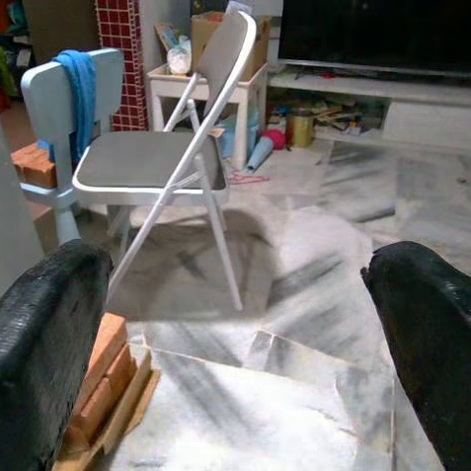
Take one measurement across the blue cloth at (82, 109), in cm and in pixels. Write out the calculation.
True size ≈ 24.0 cm
Edge pixels: (72, 50), (89, 144)
Size in the image = √((89 − 72)² + (144 − 50)²) = 96 px
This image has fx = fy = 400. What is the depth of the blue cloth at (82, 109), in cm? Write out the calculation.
Depth = focal length × true size / size in the image = 400 × 24.0 / 96 = 100.0 cm
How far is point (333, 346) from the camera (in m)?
1.058
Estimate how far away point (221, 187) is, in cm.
96.4
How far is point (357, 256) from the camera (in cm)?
137.8
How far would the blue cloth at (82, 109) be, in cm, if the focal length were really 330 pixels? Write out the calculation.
Depth = focal length × true size / size in the image = 330 × 24.0 / 96 = 82.5 cm
